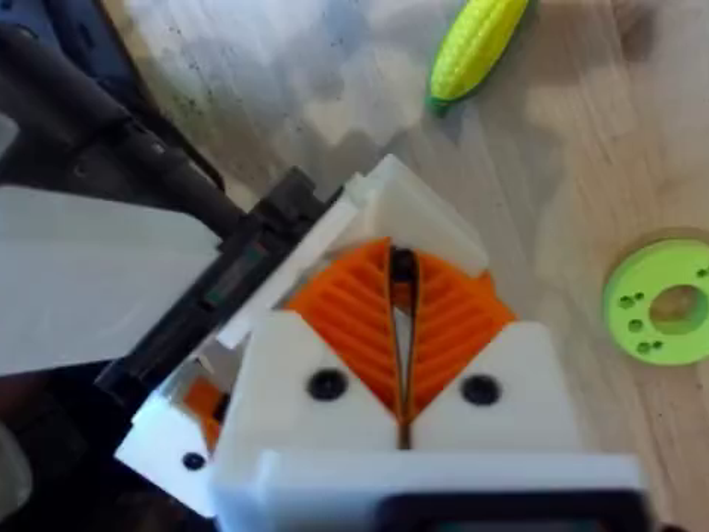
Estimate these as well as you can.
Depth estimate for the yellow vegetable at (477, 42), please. About 292 mm
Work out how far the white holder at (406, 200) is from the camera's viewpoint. About 181 mm
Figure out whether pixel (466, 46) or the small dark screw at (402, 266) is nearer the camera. The small dark screw at (402, 266)
